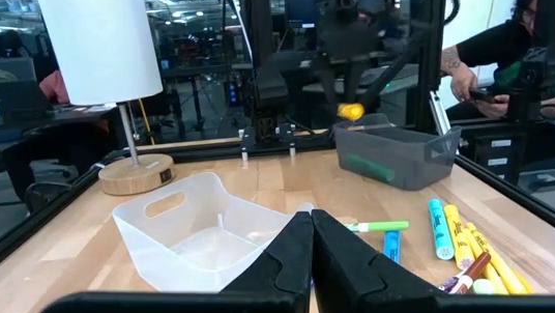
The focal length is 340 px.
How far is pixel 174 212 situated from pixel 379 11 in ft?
1.20

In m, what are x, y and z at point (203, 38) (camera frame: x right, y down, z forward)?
(-0.741, -1.175, 3.399)

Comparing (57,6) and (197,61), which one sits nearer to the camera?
(57,6)

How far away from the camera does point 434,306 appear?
0.114 feet

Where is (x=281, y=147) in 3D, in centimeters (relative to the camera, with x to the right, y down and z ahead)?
(0.8, -1.9, 75.0)

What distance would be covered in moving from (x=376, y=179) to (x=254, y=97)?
0.30 metres

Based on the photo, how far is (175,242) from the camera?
428 millimetres

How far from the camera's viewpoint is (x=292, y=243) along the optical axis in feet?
0.26

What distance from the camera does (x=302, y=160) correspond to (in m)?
0.72

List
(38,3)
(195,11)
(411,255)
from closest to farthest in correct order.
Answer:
1. (411,255)
2. (38,3)
3. (195,11)

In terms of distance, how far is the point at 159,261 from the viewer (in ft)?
1.07

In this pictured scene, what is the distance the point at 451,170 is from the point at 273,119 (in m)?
0.37

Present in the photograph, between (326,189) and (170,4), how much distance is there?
3.31 m

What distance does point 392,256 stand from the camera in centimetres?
36.6

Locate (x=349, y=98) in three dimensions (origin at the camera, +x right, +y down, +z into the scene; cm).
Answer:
(10.5, -8.3, 49.1)

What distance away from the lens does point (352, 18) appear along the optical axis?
17.14 inches

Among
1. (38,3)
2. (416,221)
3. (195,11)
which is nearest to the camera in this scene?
(416,221)

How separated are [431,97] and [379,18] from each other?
36.4cm

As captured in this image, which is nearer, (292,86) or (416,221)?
(416,221)

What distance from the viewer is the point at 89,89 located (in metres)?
0.55

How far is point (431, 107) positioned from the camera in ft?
2.38

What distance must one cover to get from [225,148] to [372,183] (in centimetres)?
36.4

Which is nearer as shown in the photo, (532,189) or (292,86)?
(292,86)
